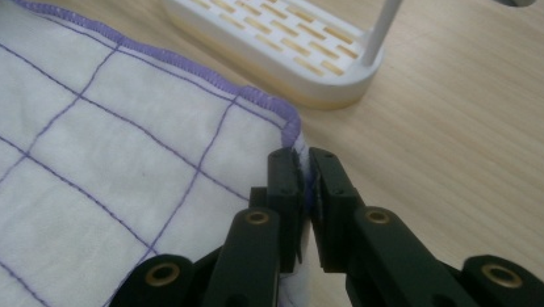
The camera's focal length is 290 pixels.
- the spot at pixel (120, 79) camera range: 18 cm
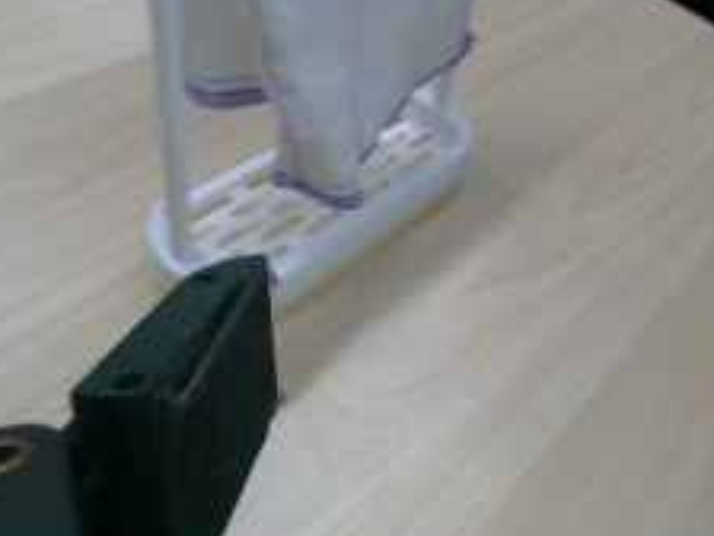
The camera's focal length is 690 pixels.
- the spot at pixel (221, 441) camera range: 8 cm
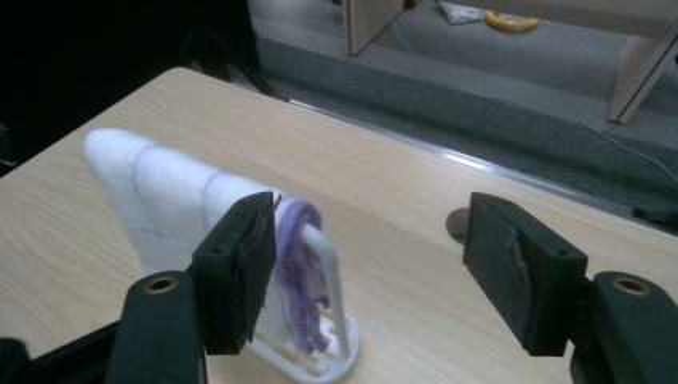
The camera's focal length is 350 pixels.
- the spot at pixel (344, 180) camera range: 41 cm
